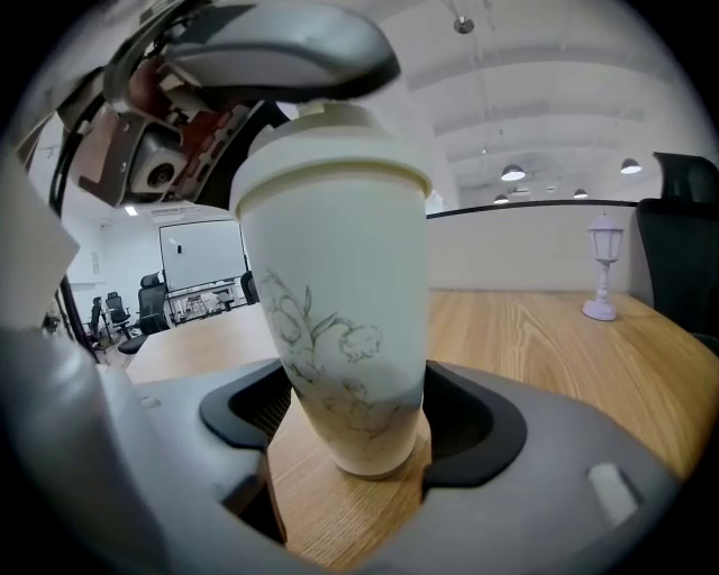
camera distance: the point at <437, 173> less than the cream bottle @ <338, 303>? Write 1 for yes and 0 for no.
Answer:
0
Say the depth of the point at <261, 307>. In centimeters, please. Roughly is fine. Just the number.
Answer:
59
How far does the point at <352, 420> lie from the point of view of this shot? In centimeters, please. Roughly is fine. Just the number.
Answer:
7
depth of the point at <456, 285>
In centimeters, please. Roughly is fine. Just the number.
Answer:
51
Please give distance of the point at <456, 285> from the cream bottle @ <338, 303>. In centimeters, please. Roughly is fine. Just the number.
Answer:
56
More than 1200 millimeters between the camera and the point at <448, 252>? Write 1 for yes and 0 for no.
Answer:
0
